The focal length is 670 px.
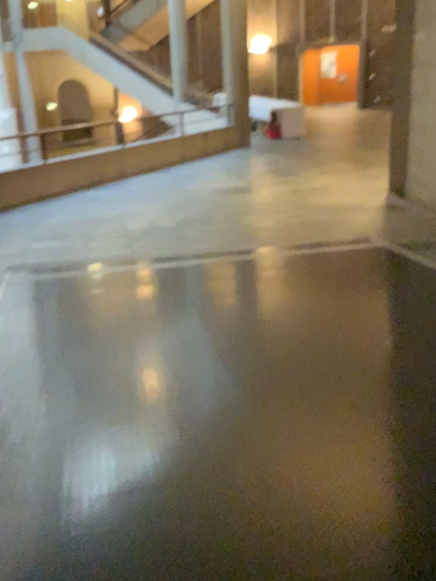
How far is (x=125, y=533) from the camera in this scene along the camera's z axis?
7.64 ft

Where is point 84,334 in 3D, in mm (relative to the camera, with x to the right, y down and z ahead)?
(-840, 281, 4287)

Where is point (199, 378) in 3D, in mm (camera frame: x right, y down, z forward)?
(-93, 464, 3564)

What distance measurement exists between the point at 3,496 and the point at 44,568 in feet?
1.61

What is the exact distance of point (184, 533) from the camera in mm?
2312

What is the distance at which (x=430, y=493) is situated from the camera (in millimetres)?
2438

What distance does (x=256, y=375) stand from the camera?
3544mm

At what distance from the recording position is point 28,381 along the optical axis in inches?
144

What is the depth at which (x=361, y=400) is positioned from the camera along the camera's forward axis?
126 inches

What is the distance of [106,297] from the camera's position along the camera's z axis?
492 centimetres

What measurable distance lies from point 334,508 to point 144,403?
123 cm

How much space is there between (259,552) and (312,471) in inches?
20.2

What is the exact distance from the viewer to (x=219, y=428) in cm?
302

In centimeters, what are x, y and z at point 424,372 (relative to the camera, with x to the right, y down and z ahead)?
(105, 42, 341)

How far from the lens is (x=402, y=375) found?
3407 mm
